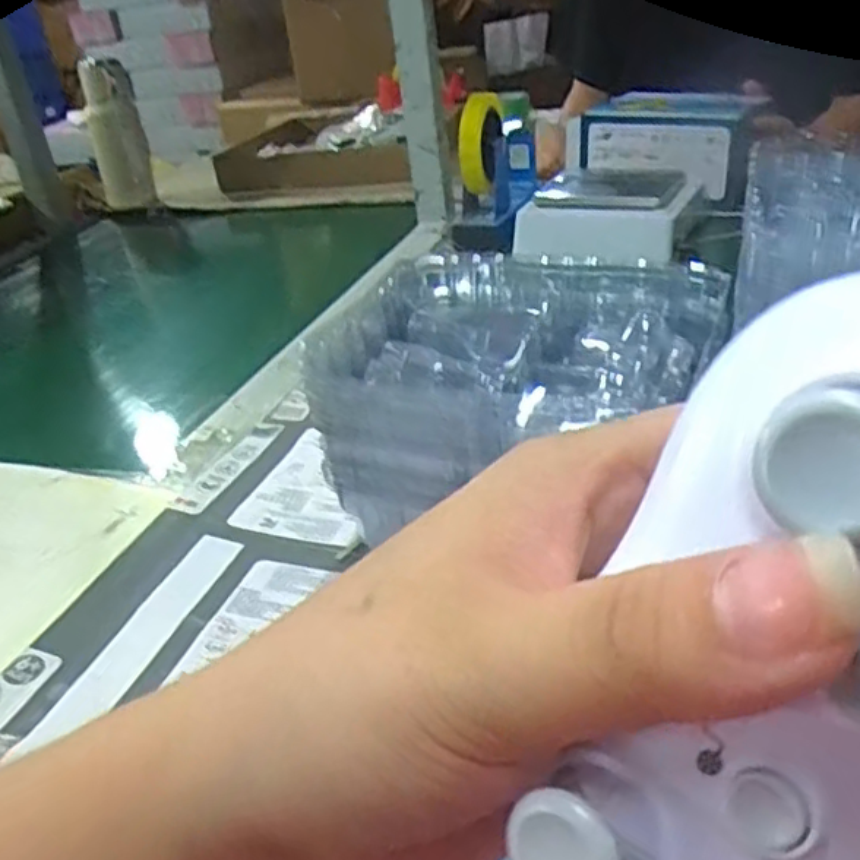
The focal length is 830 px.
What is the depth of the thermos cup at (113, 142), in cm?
132.1
